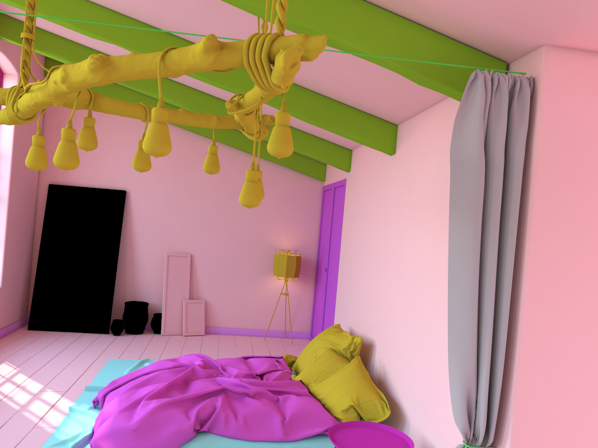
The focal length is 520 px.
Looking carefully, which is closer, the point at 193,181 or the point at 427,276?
the point at 427,276

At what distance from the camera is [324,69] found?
13.8 ft

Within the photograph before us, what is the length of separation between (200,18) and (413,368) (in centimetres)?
324

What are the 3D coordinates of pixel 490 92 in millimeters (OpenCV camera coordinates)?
(1009, -726, 2732)

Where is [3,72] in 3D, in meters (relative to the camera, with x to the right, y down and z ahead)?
(-3.96, -2.12, 6.94)

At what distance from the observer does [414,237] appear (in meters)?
4.32

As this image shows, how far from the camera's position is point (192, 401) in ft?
13.6

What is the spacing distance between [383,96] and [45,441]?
12.8 ft

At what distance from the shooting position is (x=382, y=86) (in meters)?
4.14

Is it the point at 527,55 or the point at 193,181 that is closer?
the point at 527,55

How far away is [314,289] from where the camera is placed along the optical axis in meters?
8.65

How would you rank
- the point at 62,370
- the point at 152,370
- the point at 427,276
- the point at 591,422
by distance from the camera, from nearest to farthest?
the point at 591,422, the point at 427,276, the point at 152,370, the point at 62,370

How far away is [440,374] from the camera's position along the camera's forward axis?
361 cm

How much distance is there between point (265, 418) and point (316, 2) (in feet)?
10.1

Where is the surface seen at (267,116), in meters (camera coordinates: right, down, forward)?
(-0.19, -0.69, 3.16)

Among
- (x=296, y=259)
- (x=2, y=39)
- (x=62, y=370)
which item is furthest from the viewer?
(x=296, y=259)

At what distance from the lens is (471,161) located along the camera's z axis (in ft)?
9.06

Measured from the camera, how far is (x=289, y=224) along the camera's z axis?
8.61 metres

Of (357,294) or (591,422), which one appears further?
(357,294)

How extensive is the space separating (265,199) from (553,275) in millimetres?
6155

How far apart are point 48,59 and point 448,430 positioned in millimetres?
7662

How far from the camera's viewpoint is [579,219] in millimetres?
2752

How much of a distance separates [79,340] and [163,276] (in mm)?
1588
